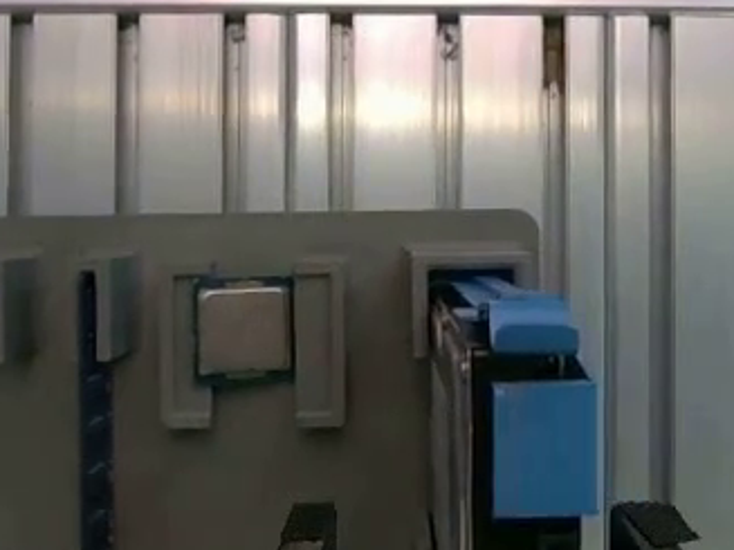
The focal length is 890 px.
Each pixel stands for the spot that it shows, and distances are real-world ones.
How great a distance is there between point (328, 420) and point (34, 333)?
11.1cm

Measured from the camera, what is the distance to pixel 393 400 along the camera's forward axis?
32.6 centimetres

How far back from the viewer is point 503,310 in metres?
0.18

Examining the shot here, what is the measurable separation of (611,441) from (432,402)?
0.253ft

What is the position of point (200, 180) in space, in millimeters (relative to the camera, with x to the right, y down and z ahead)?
(-61, -35, 334)

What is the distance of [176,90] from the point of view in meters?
0.33

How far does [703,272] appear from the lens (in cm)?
33.0

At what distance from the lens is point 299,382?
1.052ft

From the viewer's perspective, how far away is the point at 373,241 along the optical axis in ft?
1.06

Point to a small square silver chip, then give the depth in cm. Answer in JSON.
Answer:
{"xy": [248, 328], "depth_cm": 31.9}

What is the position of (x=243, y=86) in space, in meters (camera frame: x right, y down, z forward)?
(-0.046, -0.071, 0.334)

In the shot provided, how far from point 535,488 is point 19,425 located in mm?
224

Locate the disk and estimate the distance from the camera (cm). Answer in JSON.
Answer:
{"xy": [519, 423], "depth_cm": 17.4}

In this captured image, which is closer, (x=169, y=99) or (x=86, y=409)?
(x=86, y=409)

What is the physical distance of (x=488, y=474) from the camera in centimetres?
17.8

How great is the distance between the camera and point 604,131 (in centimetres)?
32.8

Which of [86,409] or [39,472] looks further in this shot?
[39,472]

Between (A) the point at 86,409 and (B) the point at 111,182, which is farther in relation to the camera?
(B) the point at 111,182

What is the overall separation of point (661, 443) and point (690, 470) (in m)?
0.01
